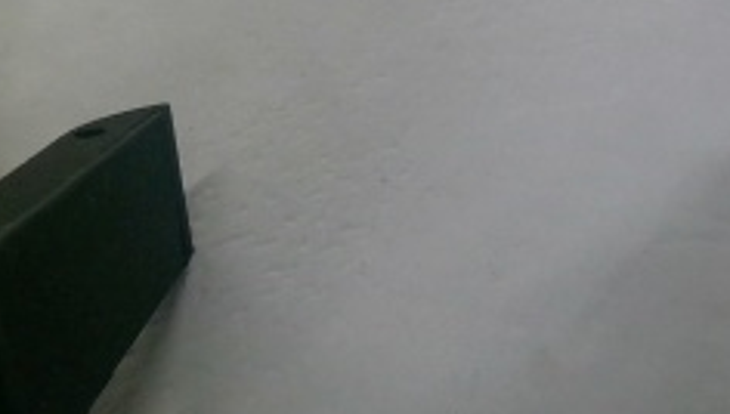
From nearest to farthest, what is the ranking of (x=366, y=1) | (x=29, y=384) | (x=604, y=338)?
(x=29, y=384)
(x=604, y=338)
(x=366, y=1)

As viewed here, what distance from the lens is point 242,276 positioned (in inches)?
3.88

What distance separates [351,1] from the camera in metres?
0.113

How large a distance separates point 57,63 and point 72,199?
5.2cm

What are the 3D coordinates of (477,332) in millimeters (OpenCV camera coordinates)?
(16, 17, 92)

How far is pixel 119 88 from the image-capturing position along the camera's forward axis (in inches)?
4.41

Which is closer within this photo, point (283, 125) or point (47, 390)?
point (47, 390)

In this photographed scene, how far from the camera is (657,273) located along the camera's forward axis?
0.092 metres

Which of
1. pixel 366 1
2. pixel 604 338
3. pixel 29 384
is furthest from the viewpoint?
pixel 366 1

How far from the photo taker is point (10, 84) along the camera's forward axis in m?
0.114

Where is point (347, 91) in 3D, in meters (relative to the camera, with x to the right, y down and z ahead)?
(-0.002, -0.019, 0.107)

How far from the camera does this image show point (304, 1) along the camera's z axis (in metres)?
0.114

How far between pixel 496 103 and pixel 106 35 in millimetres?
65

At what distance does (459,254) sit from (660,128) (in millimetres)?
38

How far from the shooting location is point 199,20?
0.378 feet

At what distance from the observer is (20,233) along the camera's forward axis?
65 millimetres

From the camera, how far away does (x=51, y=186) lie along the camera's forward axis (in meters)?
0.072

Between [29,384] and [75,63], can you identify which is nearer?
[29,384]

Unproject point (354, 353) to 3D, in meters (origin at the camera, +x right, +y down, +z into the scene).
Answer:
(-0.001, 0.020, 0.093)

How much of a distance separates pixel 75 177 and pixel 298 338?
0.036 meters

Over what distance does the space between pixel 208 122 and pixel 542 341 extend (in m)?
0.060

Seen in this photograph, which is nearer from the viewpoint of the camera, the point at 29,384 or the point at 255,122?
the point at 29,384
